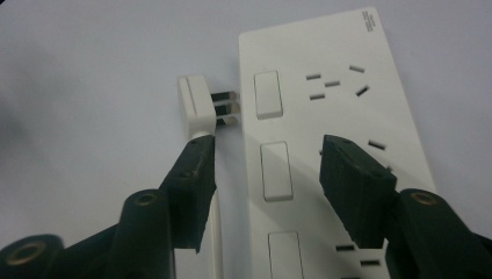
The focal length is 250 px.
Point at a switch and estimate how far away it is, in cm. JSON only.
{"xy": [268, 100], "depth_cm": 14.2}
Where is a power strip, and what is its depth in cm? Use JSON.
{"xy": [322, 90], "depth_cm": 13.8}
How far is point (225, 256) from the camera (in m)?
0.14
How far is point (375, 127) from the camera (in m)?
0.12
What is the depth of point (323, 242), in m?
0.11
